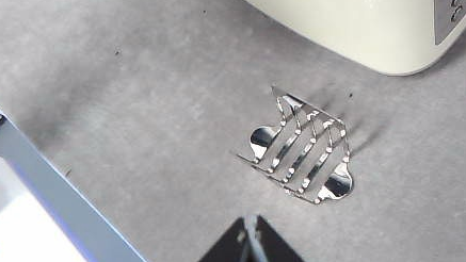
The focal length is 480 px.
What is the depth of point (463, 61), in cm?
44.1
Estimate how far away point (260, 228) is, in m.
0.12
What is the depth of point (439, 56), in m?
0.43
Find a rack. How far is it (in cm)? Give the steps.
Position in the image: (300, 150)
Edges: (258, 127), (352, 175)
Apparent size = √((352 − 258)² + (175 − 127)²) = 106 px
True size ≈ 10.7 cm
Depth = focal length × true size ÷ apparent size = 480 × 10.7 ÷ 106 = 48.5 cm
